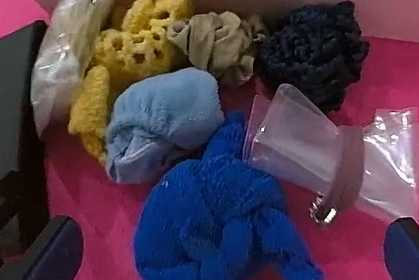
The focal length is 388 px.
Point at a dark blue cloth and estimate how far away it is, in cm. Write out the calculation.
Pixel: (223, 231)
Opposite edges: (135, 268), (285, 196)
Apparent size = √((285 − 135)² + (268 − 196)²) = 166 px
True size ≈ 6.4 cm
Distance = focal length × true size / apparent size = 388 × 6.4 / 166 = 15.0 cm
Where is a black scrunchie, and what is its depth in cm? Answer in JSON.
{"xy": [314, 49], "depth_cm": 16.9}
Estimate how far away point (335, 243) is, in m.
0.165
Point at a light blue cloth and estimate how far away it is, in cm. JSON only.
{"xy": [167, 124], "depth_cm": 16.1}
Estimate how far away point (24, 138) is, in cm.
19.2
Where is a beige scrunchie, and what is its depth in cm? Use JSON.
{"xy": [223, 42], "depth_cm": 17.7}
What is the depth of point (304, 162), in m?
0.150
